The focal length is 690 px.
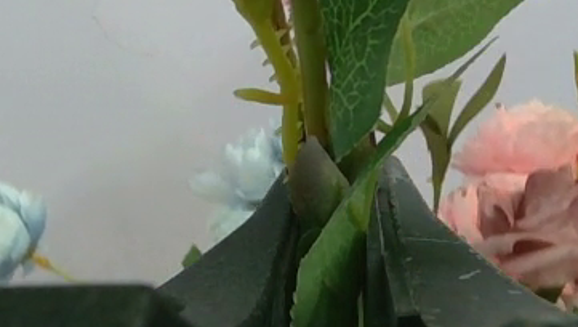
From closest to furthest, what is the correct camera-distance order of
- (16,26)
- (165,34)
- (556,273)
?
(556,273) → (16,26) → (165,34)

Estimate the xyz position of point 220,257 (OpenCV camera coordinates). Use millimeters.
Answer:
(-9, 12, 95)

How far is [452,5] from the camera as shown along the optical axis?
0.391ft

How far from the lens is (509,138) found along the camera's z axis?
306 mm

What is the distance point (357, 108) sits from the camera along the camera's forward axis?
4.23 inches

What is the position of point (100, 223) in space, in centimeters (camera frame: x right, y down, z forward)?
(-14.3, 4.4, 55.1)

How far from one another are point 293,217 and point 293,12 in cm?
3.3

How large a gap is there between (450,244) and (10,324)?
7.0 cm

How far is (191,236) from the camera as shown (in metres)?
0.589

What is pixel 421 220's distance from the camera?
0.106 m

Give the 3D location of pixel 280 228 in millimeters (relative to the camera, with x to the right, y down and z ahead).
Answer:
(-1, 9, 104)

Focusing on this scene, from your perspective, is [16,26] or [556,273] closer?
[556,273]

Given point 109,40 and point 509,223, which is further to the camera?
point 109,40

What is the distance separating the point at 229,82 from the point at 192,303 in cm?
49.1

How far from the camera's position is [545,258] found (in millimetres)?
230

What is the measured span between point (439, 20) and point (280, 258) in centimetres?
5.2

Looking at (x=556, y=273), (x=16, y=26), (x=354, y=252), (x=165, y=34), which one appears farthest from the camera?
(x=165, y=34)

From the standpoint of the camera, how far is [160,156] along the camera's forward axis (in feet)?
1.821

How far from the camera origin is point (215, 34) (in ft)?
1.796

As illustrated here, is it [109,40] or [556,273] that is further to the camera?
[109,40]

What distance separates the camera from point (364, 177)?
11.2 centimetres

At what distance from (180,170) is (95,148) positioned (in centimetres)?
7.0

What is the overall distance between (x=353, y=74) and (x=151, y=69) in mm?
446
